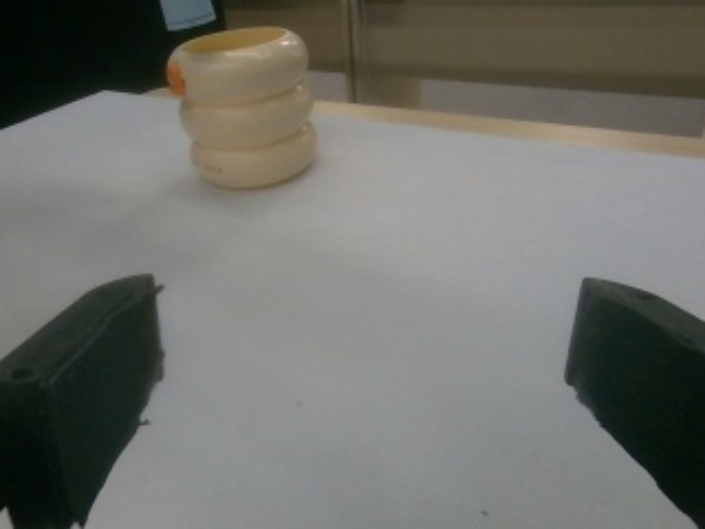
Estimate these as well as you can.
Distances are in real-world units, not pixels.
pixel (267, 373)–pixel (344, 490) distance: 6.5 cm
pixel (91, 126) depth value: 50.8 cm
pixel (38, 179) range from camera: 40.3 cm
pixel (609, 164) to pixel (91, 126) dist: 50.4 cm
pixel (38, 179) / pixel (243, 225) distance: 22.7 cm
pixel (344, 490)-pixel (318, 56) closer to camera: pixel (344, 490)
